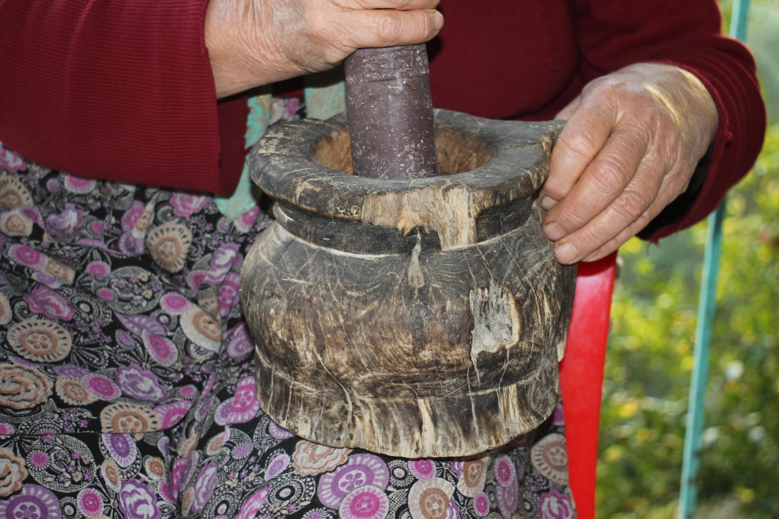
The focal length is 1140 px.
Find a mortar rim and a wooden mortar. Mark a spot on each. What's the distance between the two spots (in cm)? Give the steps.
Mortar rim: at (352, 191), depth: about 72.0 cm
Wooden mortar: at (407, 292), depth: about 72.8 cm
Difference in the image plane: about 7.3 cm
Depth difference = 72.8 - 72.0 = 0.8 cm
Straight-line distance = sqrt(difference in the image plane^2 + depth difference^2) = sqrt(7.3^2 + 0.8^2) = 7.3 cm
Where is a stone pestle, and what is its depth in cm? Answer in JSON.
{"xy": [391, 112], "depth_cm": 78.3}
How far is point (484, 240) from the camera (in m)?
0.752
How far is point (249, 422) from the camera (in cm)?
85.5
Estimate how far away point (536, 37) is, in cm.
97.2
